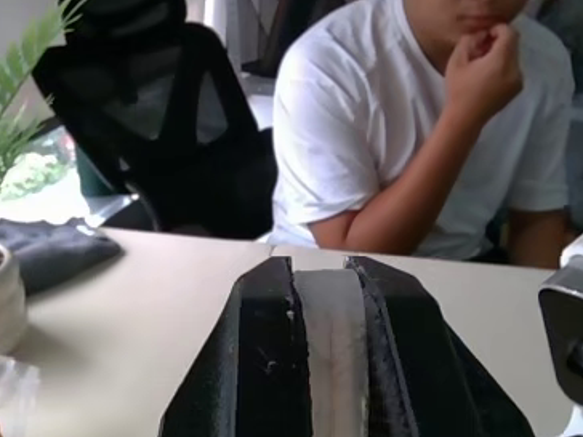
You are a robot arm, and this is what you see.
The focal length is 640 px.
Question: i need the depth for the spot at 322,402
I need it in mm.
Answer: Approx. 81 millimeters

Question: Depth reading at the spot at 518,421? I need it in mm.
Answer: Approx. 67 millimeters

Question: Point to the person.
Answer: 415,119

